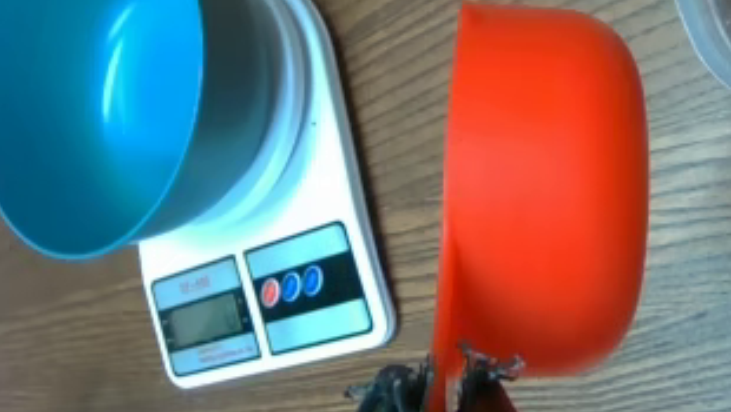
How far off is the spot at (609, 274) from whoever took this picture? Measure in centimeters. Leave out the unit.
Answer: 9.6
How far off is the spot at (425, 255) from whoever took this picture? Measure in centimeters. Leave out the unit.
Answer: 37.2
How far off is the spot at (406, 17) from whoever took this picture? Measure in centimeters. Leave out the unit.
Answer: 37.9
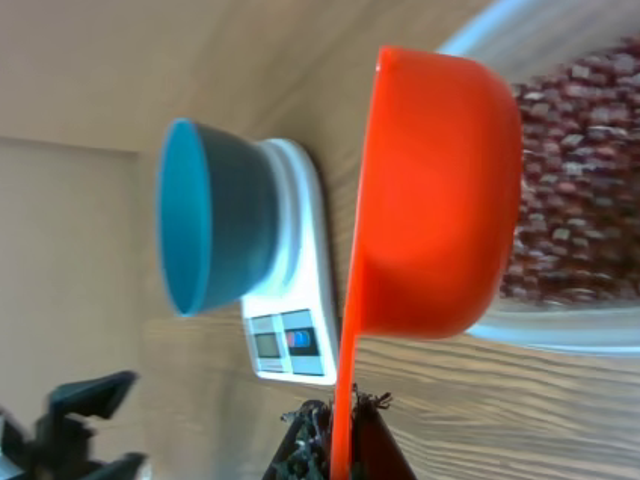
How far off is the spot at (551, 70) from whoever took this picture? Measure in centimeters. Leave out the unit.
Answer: 18.8
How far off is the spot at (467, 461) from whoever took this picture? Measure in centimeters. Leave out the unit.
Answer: 27.6
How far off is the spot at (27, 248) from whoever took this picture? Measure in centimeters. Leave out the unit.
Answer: 103.2
